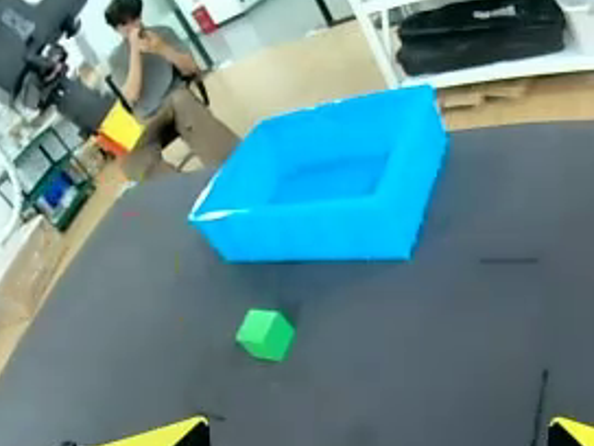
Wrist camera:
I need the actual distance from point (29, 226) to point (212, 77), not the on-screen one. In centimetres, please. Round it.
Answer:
214
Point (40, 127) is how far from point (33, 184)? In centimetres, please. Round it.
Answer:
56
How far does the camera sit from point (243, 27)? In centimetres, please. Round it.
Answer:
406
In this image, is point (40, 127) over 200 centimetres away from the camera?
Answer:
yes
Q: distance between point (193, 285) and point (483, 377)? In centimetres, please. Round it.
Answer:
35
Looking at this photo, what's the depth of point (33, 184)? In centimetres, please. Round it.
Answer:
409
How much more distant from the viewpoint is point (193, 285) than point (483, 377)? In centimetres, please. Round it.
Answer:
25
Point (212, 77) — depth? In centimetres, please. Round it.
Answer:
426
